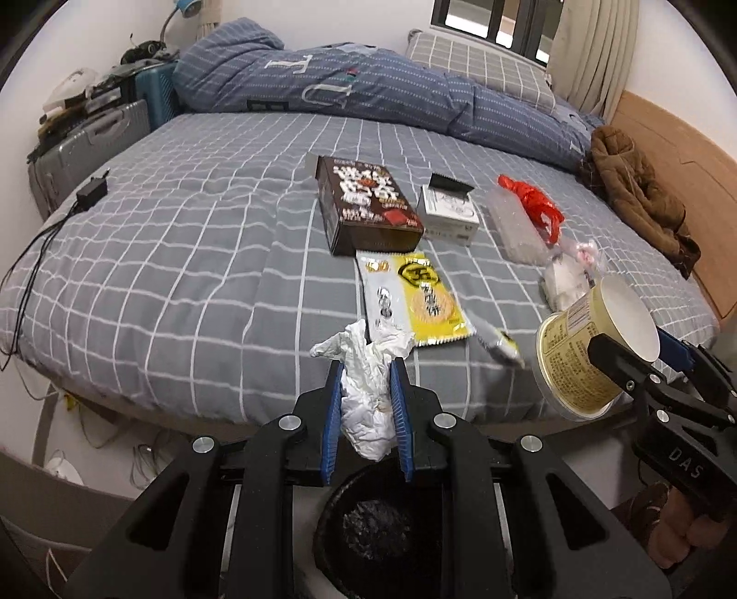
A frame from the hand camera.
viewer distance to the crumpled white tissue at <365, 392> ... 11.4 centimeters.
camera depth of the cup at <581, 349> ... 12.9 centimeters.
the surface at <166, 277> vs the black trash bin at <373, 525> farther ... The black trash bin at <373, 525>.
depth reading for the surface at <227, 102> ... 71.3 centimeters.
